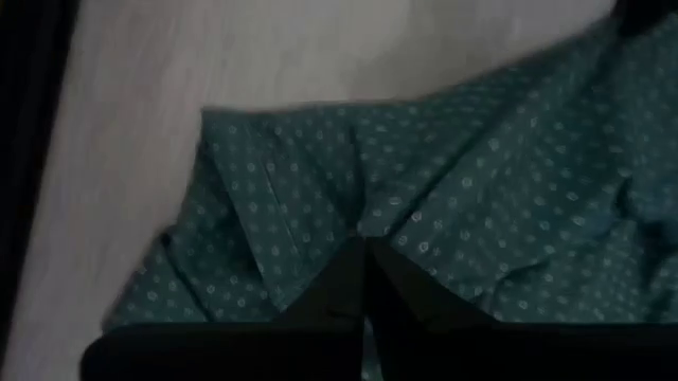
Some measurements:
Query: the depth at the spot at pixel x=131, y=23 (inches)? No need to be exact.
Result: Somewhere near 7 in.
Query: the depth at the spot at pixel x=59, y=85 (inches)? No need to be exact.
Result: Somewhere near 6 in.
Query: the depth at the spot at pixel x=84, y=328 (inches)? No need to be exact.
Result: Somewhere near 6 in.
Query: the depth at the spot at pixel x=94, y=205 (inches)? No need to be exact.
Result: Somewhere near 6 in.
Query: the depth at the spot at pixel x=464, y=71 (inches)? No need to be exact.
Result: Somewhere near 8 in.
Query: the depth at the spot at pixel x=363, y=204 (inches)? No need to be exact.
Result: Somewhere near 6 in.
